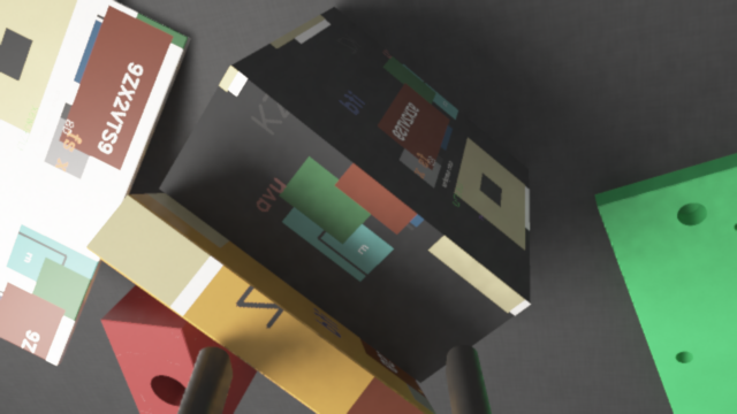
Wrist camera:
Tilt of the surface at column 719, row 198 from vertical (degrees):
90
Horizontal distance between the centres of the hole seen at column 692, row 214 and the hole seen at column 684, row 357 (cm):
9
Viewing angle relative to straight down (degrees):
33
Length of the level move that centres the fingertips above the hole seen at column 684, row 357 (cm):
17
